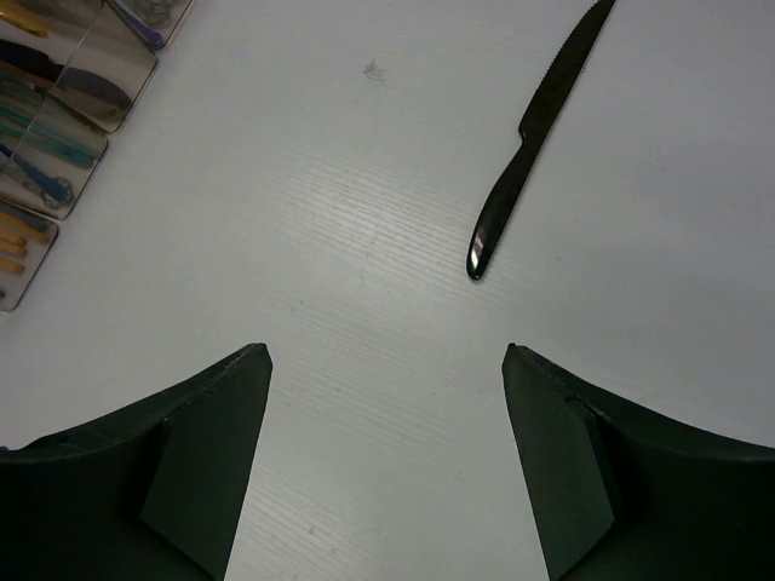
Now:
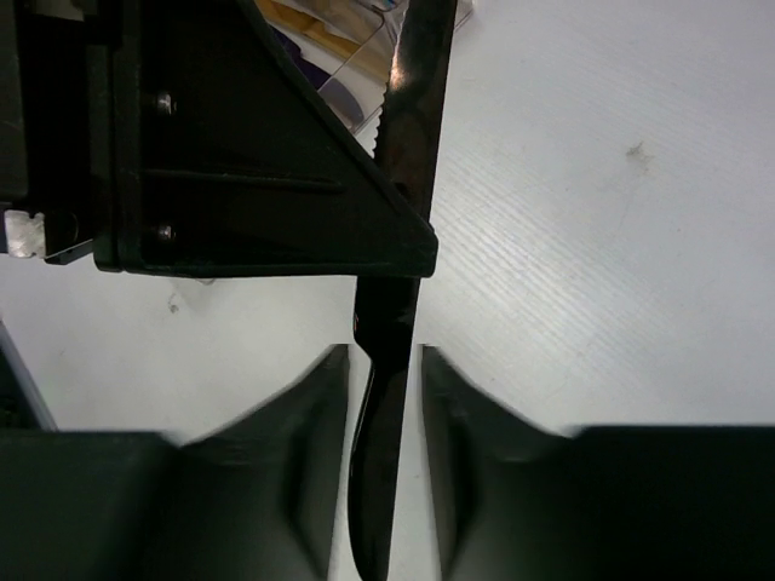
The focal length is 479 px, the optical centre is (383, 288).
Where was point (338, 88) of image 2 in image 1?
[82, 76]
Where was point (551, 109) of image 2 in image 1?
[294, 52]
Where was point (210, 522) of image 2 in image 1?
on the gripper
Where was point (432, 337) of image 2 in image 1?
[241, 283]
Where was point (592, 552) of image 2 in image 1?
on the gripper
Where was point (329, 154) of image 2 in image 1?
out of view
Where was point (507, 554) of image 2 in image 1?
on the gripper
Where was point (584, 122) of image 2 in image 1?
[323, 55]
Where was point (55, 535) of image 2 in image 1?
on the gripper
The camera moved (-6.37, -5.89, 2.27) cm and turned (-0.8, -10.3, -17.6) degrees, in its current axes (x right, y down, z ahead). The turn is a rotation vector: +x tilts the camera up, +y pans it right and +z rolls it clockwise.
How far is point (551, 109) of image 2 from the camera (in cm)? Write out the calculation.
Match in image 1: (294, 52)
Lens distortion: small
Without the rotation = (294, 52) rotated by (0.8, 10.3, 17.6) degrees = (456, 42)
Parallax in x = 456 − 551 = -95 px
Pixels from centre = 456 − 383 = 73 px
Depth = (focal length × move right − pixels from centre × move ahead) ÷ parallax = (479 × (-6.37) − 73 × 2.27) ÷ (-95) = (-3051.23 − 165.71) ÷ (-95) = -3216.94 ÷ (-95) = 33.9 cm
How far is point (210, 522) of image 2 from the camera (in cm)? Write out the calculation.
Match in image 1: it moves with the camera, so can't triangulate
Depth ≈ 4.5 cm
